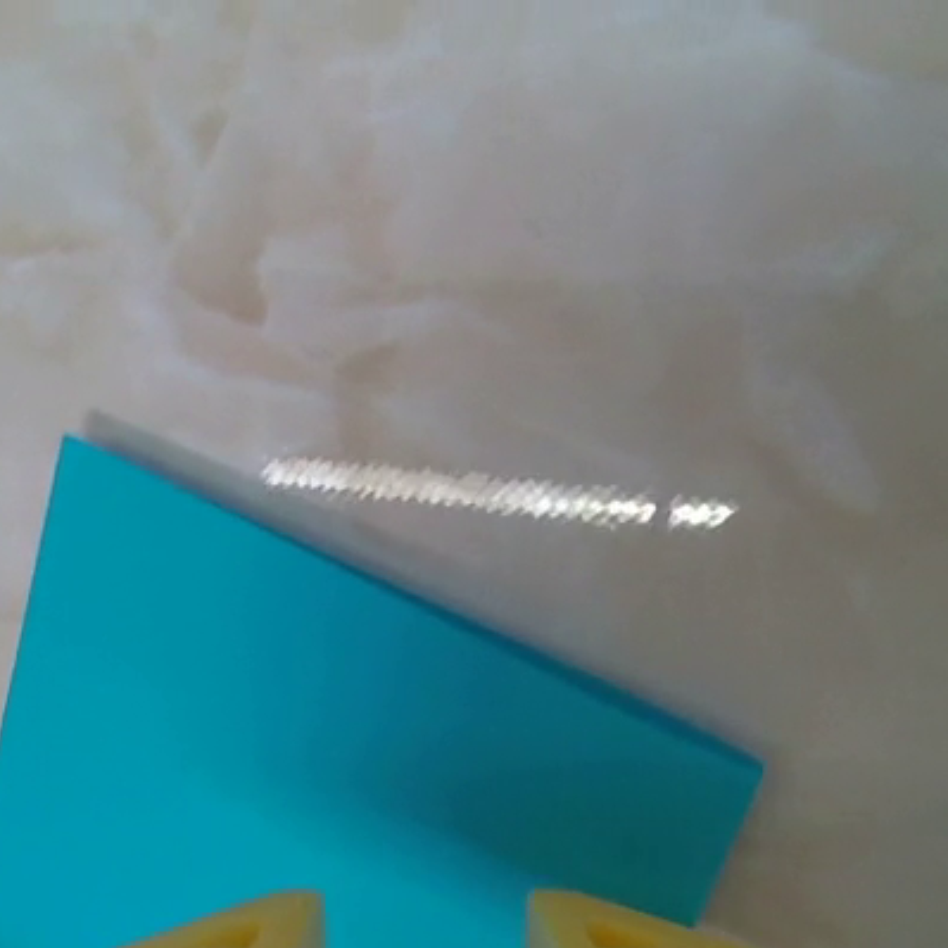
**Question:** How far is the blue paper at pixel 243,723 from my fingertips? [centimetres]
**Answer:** I estimate 3.8 centimetres.

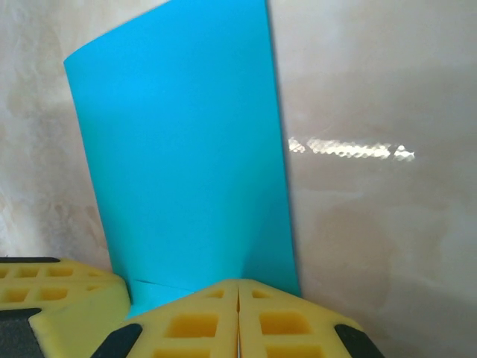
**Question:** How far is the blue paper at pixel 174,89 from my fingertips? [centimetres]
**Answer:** I estimate 7.0 centimetres.

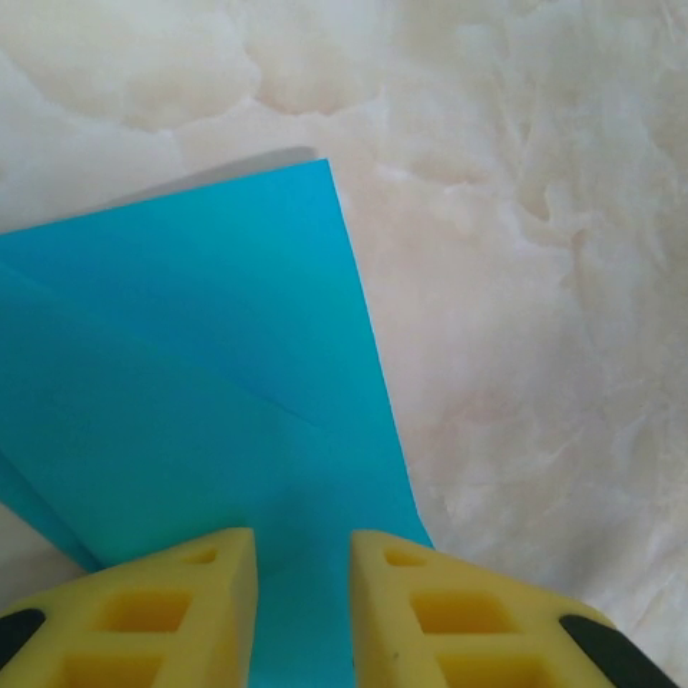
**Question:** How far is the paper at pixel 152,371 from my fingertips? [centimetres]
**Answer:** I estimate 3.9 centimetres.

